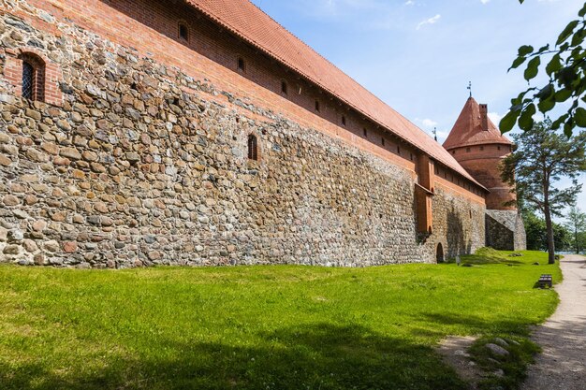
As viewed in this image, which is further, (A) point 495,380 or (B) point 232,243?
(B) point 232,243

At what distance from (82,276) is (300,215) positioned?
770 centimetres

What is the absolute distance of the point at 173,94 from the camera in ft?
31.9

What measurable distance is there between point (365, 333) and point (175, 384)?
9.87ft

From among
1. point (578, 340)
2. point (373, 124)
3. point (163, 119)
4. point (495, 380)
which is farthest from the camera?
point (373, 124)

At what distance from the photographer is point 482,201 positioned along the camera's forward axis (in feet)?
124

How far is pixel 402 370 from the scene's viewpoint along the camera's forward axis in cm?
427

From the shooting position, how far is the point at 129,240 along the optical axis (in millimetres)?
8469

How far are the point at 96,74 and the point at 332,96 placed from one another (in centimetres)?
919

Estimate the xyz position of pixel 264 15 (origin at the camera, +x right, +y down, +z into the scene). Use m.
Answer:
(-1.16, -7.32, 16.81)

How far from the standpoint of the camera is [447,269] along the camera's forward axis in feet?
56.2

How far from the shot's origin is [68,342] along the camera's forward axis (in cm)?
418

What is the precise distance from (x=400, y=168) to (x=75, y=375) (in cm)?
1929

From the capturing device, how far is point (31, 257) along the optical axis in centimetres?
692

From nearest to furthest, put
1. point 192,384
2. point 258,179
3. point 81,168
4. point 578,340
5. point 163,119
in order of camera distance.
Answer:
1. point 192,384
2. point 578,340
3. point 81,168
4. point 163,119
5. point 258,179

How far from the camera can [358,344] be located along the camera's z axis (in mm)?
5176

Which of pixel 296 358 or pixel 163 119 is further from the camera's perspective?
pixel 163 119

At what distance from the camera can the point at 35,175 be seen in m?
7.16

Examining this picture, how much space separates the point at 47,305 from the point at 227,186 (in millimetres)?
6069

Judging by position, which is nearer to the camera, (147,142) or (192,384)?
(192,384)

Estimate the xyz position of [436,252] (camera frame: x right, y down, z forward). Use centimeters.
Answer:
(884, 351, 2541)

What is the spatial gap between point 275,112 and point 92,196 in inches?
259

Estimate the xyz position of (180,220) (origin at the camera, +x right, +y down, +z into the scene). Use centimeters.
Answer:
(-260, 58, 950)
